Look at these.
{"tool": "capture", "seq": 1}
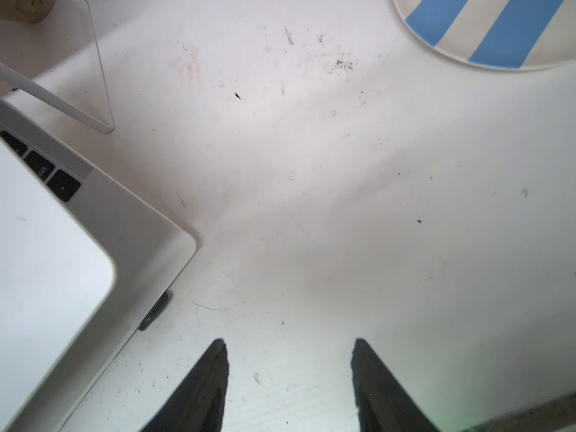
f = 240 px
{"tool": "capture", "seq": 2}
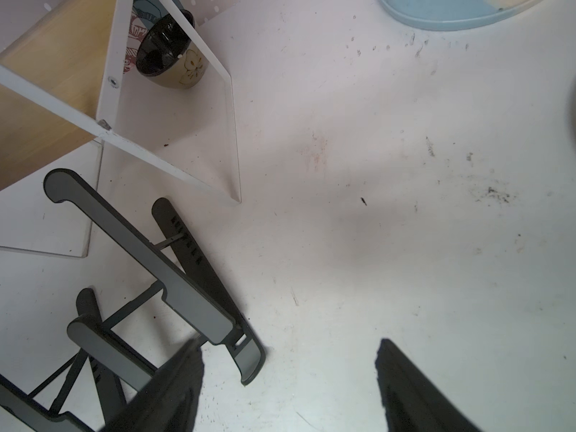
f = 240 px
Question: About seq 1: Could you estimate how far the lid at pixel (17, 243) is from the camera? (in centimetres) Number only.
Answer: 10.9

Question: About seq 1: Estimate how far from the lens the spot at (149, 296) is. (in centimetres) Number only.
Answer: 19.6

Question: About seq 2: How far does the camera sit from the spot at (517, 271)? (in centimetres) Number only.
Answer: 19.0

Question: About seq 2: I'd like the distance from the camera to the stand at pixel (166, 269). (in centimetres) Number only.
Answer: 21.3

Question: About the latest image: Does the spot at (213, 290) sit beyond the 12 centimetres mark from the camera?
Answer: yes

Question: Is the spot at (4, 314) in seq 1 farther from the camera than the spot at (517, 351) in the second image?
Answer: no

